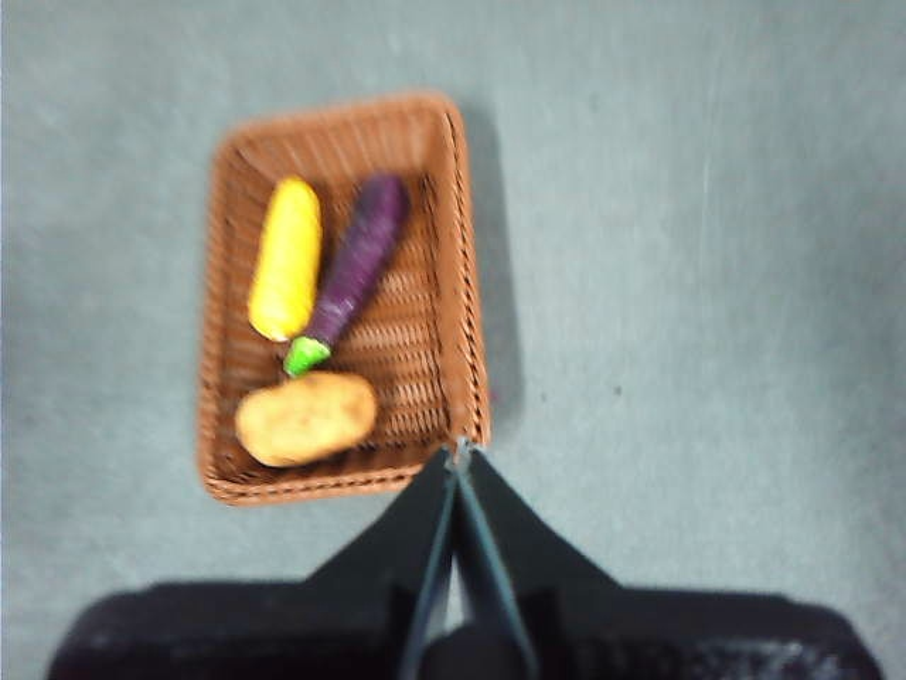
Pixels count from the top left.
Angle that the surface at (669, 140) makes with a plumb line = 90 deg
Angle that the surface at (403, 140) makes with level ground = 71 deg
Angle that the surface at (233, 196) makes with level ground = 80 deg
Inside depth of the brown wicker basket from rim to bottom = 6.2 cm
